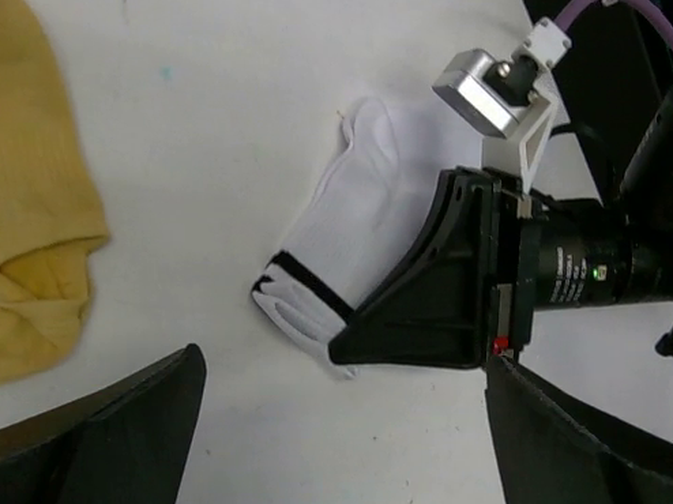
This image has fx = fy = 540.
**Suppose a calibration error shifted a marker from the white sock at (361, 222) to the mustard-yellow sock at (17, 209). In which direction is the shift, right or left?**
left

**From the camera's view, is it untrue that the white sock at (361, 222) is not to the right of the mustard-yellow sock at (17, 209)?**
yes

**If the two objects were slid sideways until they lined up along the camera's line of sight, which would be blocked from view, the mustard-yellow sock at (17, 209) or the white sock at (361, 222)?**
the white sock

